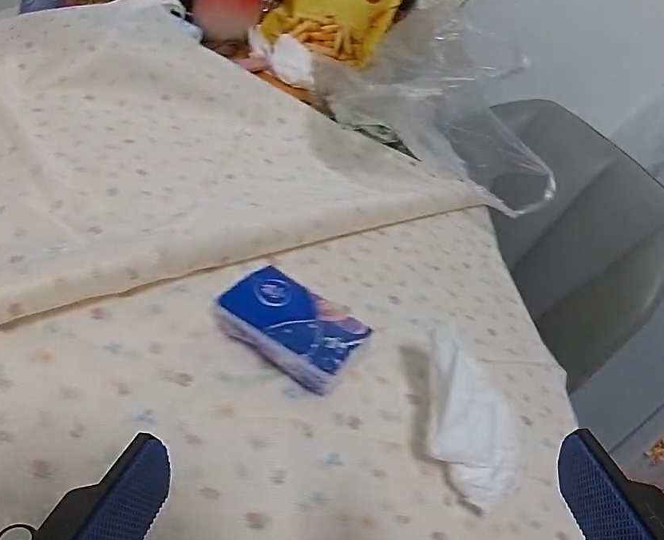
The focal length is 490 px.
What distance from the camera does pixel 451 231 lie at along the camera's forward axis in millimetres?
479

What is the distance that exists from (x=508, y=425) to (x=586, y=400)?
1078 mm

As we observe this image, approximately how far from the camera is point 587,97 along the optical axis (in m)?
0.985

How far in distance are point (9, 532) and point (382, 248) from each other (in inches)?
13.61

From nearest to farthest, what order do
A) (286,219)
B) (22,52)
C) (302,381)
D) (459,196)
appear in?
1. (302,381)
2. (286,219)
3. (22,52)
4. (459,196)

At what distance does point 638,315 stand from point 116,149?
2.078 feet

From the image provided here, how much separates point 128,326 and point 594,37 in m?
1.103

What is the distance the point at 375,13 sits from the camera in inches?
26.95

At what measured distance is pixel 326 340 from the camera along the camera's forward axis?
0.243 m

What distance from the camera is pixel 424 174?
1.778 ft

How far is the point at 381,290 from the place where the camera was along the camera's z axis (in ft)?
1.123

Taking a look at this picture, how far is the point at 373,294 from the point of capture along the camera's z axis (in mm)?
334

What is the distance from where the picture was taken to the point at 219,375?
8.92 inches

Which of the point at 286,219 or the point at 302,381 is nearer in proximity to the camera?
the point at 302,381

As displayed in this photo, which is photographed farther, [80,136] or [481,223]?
[481,223]

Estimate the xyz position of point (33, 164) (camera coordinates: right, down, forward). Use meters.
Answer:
(-0.197, -0.072, 0.277)

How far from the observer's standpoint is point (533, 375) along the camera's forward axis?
34.2 centimetres

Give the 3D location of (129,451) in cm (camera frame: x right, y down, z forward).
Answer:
(-4.5, 3.9, 9.6)

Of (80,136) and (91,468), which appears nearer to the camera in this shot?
(91,468)

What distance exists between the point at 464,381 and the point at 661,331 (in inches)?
40.19

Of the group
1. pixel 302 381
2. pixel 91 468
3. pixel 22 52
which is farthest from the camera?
pixel 22 52

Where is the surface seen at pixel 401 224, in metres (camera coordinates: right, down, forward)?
(0.062, -0.042, 0.439)

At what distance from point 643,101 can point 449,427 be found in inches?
45.04
